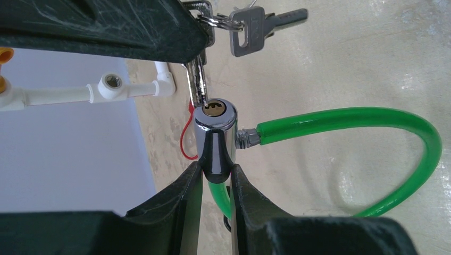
Can you confirm whether the lock cylinder is narrower than 3 cm? (yes/no)
yes
In the image, is the lock cylinder up or down from the small silver key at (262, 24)?
down
